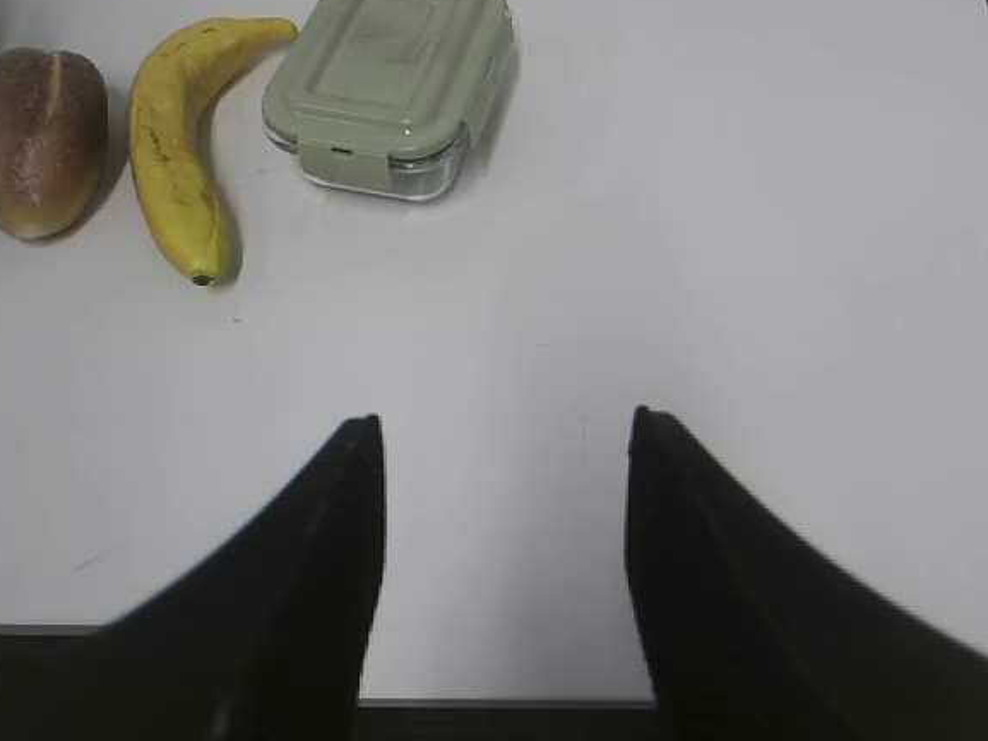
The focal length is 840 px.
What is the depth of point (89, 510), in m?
0.357
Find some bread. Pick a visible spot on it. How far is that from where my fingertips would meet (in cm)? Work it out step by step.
Where the fingertips would meet: pixel (504, 475), depth: about 12.1 cm
Bread: pixel (31, 137), depth: about 40.8 cm
Forward = object depth - fingertip depth = 40.8 - 12.1 = 28.7 cm
Right of the fingertips: about -23.0 cm
Down from the fingertips: about -10.3 cm
Straight-line distance = sqrt(forward^2 + right^2 + down^2) = sqrt(28.7^2 + (-23.0)^2 + (-10.3)^2) = 38.2 cm
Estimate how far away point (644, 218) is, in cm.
45.1
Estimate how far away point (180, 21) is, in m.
0.542
